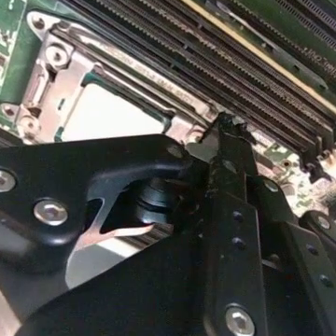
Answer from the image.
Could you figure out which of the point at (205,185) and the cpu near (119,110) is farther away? cpu near (119,110)
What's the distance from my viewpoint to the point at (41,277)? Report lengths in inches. 2.8
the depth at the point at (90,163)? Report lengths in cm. 9.0
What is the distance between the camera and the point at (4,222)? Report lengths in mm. 68
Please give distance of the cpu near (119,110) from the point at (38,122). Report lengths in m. 0.046
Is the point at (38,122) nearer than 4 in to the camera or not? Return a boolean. false
